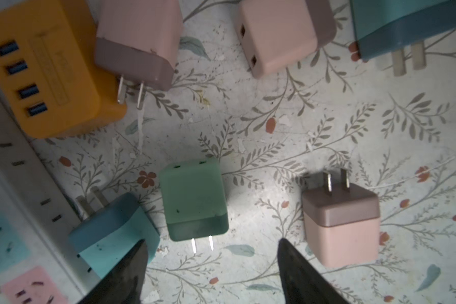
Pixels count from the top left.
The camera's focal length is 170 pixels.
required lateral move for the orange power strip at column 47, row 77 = Left.
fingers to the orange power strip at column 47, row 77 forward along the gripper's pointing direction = 4 cm.
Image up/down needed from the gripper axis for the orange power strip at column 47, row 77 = Up.
